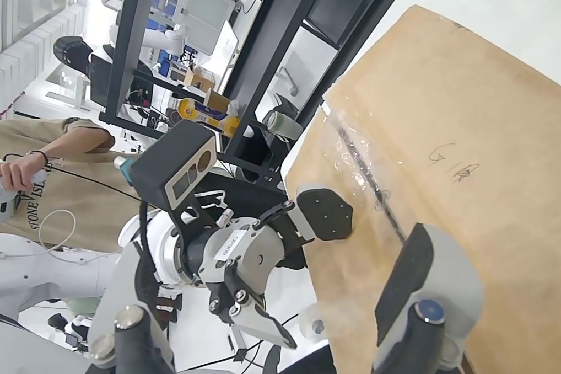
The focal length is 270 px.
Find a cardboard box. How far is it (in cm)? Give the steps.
Position in the image: (200, 78)
Opposite edges: (186, 74), (214, 84)
Size in the image = √((214 - 186)² + (84 - 74)²) = 30 px
Physical size ≈ 16.8 cm
Depth = focal length · physical size / size in the image = 270 · 16.8 / 30 = 151.2 cm
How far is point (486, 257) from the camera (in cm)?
14.3
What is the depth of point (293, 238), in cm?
25.0
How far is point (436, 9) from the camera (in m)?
0.401
